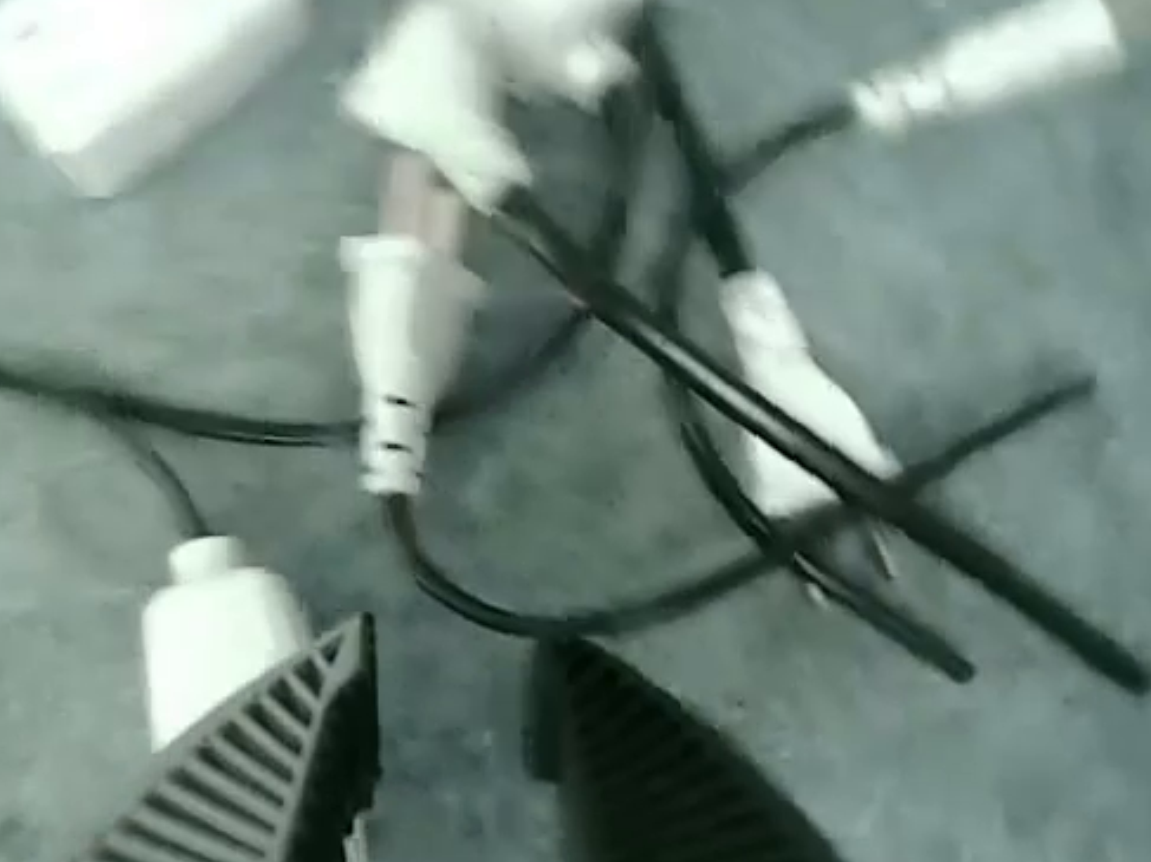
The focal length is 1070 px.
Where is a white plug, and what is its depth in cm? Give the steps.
Position in the image: (1055, 41)
Edge pixels: (852, 92), (1112, 14)
Size in pixels = √((1112 − 852)² + (92 − 14)²) = 271 px
True size ≈ 4.6 cm
Distance = focal length × true size / size in pixels = 1070 × 4.6 / 271 = 18.2 cm
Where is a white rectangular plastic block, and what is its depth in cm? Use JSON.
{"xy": [138, 34], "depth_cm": 16.3}
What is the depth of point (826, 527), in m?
0.17
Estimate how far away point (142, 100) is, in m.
0.16
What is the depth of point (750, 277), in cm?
17.6
